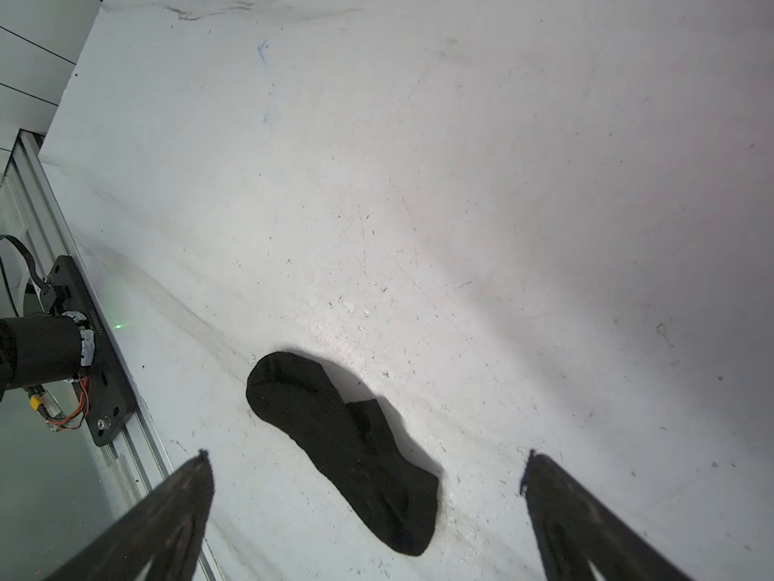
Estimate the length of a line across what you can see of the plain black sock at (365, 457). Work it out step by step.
True size ~ 14.5 cm
Opposite edges: (266, 356), (434, 527)
Size in the image = sqrt((434 - 266)**2 + (527 - 356)**2) = 240 px
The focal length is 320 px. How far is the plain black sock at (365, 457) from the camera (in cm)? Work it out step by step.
Depth = focal length * true size / size in the image = 320 * 14.5 / 240 = 19.3 cm
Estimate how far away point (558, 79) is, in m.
0.168
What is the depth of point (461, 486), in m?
0.185
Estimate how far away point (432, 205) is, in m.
0.195
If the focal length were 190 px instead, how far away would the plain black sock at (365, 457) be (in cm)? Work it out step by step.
Depth = focal length * true size / size in the image = 190 * 14.5 / 240 = 11.5 cm
